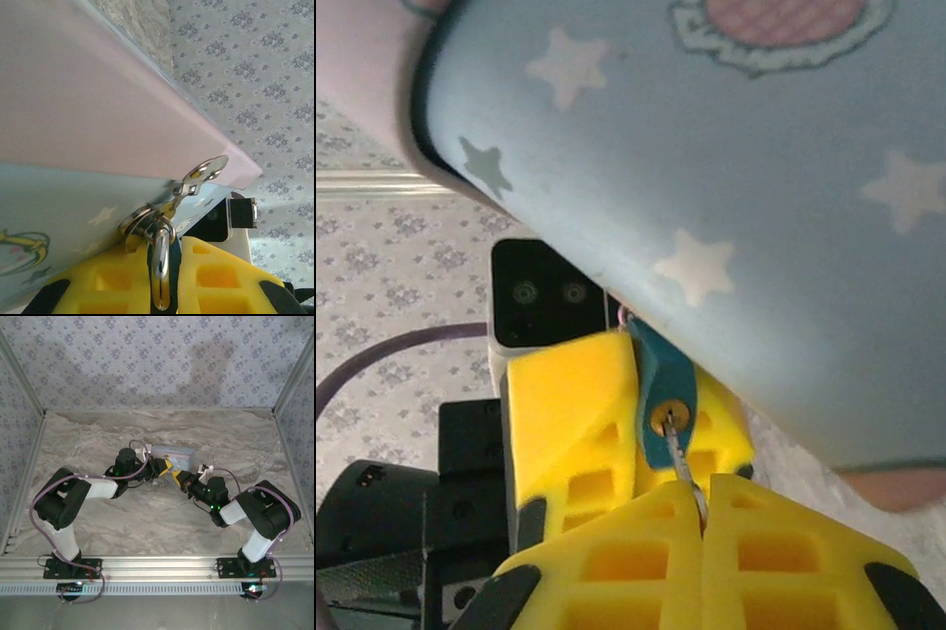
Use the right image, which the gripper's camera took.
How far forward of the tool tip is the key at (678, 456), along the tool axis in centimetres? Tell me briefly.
1.3 cm.
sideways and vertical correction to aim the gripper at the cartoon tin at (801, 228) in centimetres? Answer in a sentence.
Go 0.8 cm to the right and 5.9 cm up.
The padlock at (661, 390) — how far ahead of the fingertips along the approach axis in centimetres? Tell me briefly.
Around 1.5 cm to go.
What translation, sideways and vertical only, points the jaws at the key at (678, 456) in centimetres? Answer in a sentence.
Go 0.4 cm to the left and 0.0 cm up.
